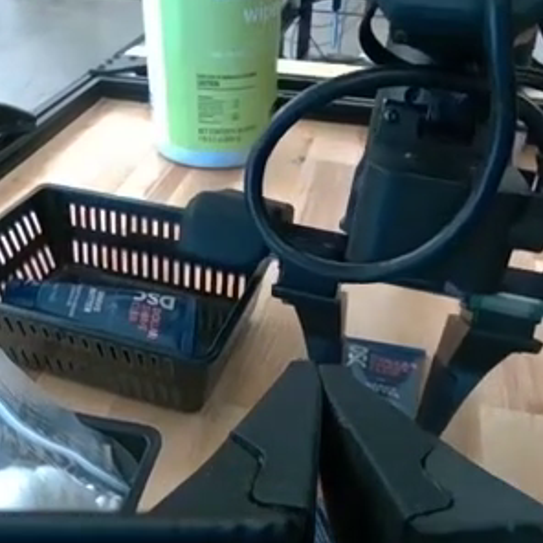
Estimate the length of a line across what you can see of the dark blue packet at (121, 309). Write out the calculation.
Real size ≈ 10.6 cm
Endpoints: (10, 283), (196, 328)
Size in pixels = √((196 − 10)² + (328 − 283)²) = 191 px
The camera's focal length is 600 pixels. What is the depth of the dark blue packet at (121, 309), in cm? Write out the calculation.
Depth = focal length × real size / size in pixels = 600 × 10.6 / 191 = 33.3 cm
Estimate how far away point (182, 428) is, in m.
0.282
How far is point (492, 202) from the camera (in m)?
0.174
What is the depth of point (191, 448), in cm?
27.4
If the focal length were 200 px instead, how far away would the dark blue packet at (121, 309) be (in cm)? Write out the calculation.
Depth = focal length × real size / size in pixels = 200 × 10.6 / 191 = 11.1 cm
